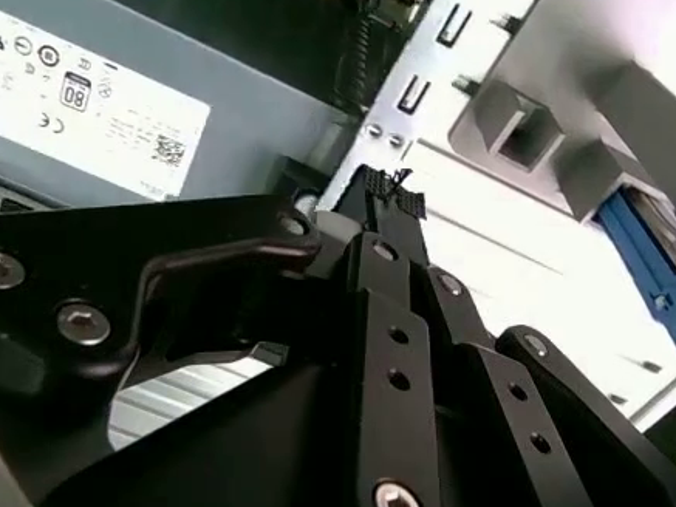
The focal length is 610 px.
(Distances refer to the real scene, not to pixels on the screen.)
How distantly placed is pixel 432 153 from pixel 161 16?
21.4 cm

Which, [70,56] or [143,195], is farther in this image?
[143,195]

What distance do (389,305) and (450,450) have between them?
0.082ft

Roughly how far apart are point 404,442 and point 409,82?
0.124 m

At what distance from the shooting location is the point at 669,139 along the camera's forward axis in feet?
0.873

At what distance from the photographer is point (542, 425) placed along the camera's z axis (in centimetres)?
8.9

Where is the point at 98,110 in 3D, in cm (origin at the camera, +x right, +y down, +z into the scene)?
(-7.9, -4.7, 20.0)

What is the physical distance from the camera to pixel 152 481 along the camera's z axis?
0.063m

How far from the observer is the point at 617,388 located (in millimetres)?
469

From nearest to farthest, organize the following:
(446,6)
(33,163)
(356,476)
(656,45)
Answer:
1. (356,476)
2. (446,6)
3. (33,163)
4. (656,45)

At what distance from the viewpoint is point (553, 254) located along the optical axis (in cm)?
40.6

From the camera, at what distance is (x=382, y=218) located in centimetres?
14.3

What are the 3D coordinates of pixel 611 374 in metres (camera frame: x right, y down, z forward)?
(0.208, 0.092, 0.462)

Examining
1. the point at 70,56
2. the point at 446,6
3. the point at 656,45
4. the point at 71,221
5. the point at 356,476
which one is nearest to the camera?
the point at 356,476

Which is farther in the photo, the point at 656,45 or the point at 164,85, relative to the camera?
the point at 656,45

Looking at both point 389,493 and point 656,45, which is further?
point 656,45

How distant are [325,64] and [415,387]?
0.166 m

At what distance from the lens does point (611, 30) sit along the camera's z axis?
320 mm

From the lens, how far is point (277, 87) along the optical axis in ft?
0.632

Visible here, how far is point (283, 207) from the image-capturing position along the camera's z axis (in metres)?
0.116

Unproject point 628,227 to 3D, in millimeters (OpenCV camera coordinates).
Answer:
(149, -13, 312)

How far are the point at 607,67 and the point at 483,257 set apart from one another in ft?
0.459

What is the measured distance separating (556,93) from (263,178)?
0.679 feet
